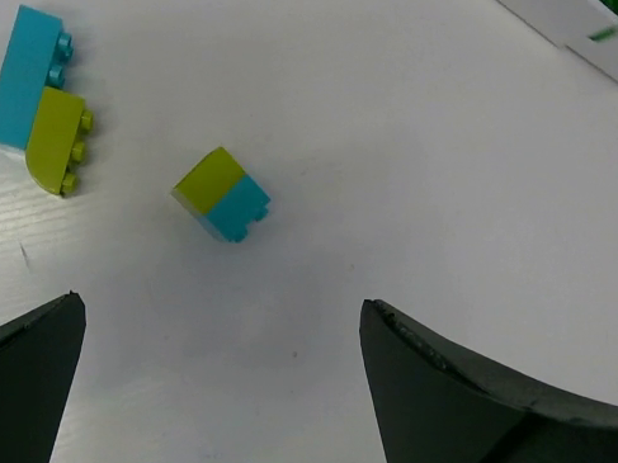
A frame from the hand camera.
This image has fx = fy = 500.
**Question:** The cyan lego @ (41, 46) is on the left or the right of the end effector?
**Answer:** left

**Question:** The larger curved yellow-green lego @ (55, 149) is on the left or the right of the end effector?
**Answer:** left

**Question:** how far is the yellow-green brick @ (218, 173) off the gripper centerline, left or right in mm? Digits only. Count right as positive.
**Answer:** -7

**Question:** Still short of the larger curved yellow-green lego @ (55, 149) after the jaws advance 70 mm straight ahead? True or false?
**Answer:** true

